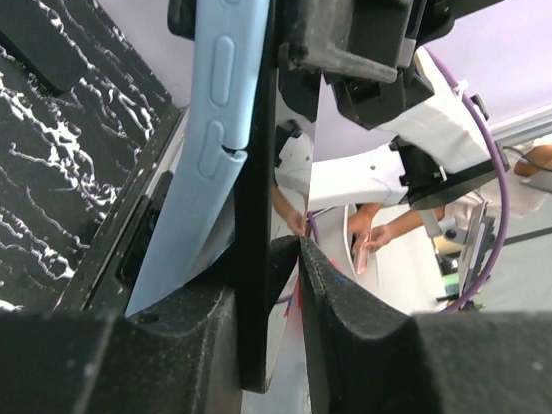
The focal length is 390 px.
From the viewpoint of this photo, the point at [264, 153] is 8 cm away.
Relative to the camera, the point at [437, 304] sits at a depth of 227 cm.
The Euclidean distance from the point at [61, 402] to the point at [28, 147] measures 45 cm.
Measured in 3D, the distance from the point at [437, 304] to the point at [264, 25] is 247 cm.
